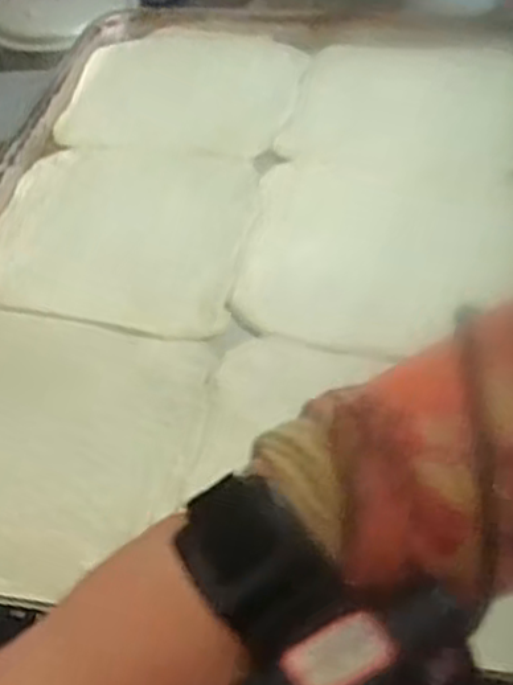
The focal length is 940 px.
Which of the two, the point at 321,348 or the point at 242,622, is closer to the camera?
the point at 242,622

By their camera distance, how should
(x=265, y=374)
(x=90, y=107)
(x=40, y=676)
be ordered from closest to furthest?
(x=40, y=676)
(x=265, y=374)
(x=90, y=107)

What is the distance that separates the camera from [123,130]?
2.434 ft

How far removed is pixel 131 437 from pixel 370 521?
0.27 meters

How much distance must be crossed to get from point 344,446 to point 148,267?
1.188 ft

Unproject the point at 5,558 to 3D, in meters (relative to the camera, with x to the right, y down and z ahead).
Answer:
(-0.127, 0.109, 0.475)

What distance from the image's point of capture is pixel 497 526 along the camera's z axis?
293 mm

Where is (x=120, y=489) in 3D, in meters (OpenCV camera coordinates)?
(-0.073, 0.079, 0.504)

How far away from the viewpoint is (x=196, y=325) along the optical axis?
0.59m

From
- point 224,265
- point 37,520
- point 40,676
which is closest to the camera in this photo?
point 40,676

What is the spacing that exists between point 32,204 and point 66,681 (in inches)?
18.22

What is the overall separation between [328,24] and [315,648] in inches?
27.50

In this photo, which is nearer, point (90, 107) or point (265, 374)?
point (265, 374)

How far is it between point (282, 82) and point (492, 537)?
0.56 m

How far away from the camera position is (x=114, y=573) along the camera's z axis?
29.3 cm

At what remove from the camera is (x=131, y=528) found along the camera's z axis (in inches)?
19.17

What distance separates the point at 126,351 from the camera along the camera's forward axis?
578 millimetres

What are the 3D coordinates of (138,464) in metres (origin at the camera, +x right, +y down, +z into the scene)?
(-0.065, 0.067, 0.518)

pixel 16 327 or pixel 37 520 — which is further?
pixel 16 327

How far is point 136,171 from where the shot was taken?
2.337 feet

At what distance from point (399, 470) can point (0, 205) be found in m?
0.48

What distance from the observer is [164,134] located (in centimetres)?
73.2

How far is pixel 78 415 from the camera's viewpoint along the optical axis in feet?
1.80
